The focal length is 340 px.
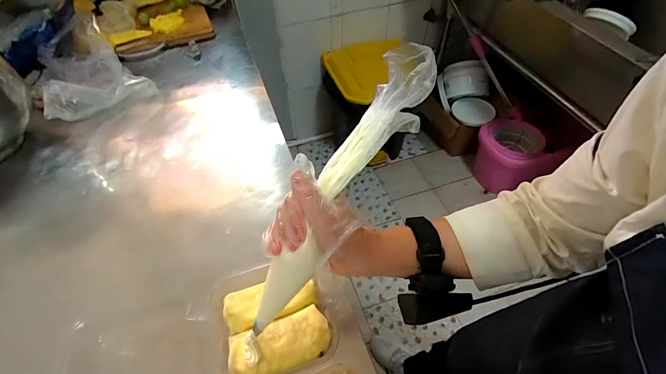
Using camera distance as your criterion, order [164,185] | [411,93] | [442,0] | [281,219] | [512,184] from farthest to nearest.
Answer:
[442,0] → [512,184] → [164,185] → [411,93] → [281,219]

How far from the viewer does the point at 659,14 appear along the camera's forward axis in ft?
3.487

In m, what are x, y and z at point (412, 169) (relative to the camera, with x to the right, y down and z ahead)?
(0.367, -0.079, 1.555)

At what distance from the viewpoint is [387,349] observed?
1116 mm

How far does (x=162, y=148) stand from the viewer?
613 mm

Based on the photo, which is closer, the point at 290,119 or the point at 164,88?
the point at 164,88

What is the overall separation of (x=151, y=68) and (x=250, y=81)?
0.237 m

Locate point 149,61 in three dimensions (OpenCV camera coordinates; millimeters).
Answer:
(-424, -291, 781)

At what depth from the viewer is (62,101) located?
2.007 feet

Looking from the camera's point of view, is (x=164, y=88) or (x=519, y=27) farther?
(x=519, y=27)

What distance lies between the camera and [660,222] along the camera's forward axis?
0.717 ft

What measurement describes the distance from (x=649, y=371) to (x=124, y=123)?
0.804 meters

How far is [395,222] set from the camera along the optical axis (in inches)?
56.53

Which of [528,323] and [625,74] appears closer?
[528,323]

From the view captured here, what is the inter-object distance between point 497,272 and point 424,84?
0.709 feet

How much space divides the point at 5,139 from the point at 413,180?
1341 mm

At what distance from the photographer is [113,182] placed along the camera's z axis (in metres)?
0.597

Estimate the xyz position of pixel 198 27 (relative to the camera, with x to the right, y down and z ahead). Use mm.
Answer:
(-331, -393, 832)

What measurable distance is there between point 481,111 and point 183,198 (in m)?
1.358

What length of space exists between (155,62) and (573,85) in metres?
1.177

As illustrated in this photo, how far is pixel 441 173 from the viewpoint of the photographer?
1.560m

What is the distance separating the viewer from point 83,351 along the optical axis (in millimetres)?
374

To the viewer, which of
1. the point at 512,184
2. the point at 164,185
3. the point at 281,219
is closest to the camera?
the point at 281,219
